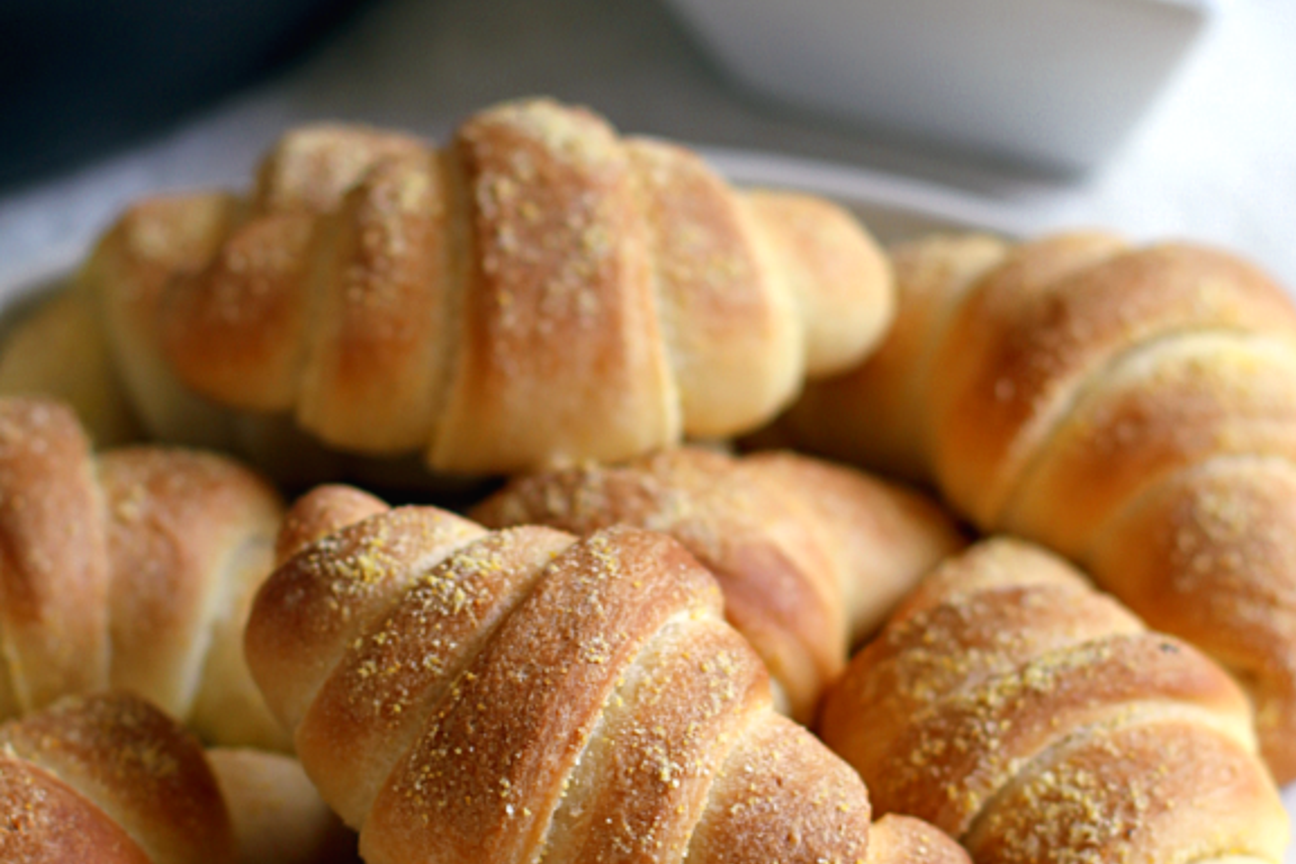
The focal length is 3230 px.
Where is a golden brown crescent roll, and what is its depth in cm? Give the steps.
Location: (482, 300)
Opposite edges: (32, 329), (889, 286)
Size in the image = sqrt((889 - 32)**2 + (329 - 286)**2) = 858 px
Real size ~ 11.5 cm
Distance = focal length * real size / size in the image = 3230 * 11.5 / 858 = 43.3 cm
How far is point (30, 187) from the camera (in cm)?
54.0
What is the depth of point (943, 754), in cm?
40.2
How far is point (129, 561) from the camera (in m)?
0.422
